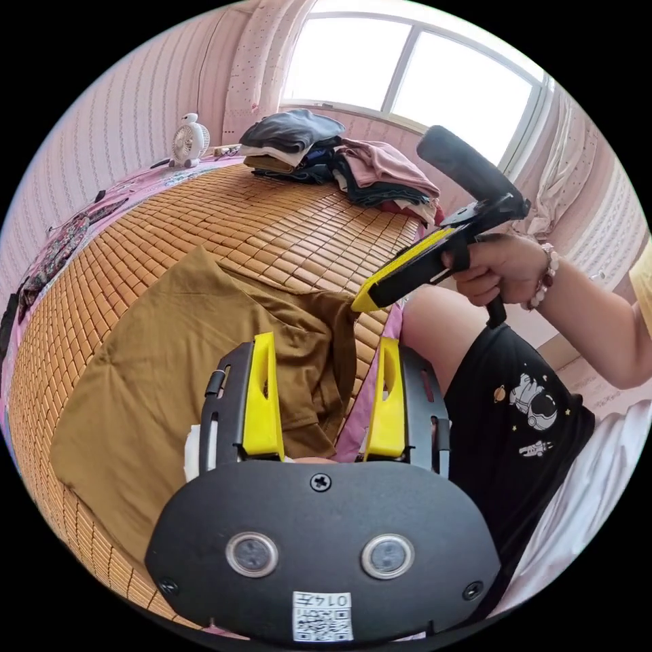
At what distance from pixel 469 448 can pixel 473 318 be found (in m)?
0.161

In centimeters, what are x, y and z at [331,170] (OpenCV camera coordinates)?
(1.1, -52.9, 48.8)

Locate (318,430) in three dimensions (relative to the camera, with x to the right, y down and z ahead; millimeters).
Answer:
(-8, 86, 158)

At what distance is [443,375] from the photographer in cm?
21.0

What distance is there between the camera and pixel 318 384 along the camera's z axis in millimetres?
186

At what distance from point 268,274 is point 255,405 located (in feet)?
0.737

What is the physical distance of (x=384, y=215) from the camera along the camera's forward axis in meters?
0.460

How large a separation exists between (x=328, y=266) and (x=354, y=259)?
0.180ft

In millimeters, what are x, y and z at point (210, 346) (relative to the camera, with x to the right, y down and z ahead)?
(-128, 14, 187)

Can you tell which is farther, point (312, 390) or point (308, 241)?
point (308, 241)

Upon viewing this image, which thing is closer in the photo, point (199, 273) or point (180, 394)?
point (180, 394)

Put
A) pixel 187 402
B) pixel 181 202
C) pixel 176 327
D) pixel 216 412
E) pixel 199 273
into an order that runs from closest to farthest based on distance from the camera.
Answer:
pixel 216 412, pixel 187 402, pixel 176 327, pixel 199 273, pixel 181 202

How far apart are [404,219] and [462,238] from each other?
1.540 ft

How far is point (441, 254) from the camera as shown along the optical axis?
115mm

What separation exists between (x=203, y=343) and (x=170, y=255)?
0.691 ft

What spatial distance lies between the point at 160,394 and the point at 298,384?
5.86 inches

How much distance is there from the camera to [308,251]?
0.987 ft

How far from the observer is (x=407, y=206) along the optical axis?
1.507 ft

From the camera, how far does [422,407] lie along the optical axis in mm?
71

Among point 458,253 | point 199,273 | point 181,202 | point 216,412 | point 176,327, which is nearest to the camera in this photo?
point 216,412

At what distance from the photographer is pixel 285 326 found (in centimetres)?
20.7

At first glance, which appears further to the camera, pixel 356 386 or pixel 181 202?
pixel 181 202

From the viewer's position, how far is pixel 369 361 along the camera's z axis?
0.217m
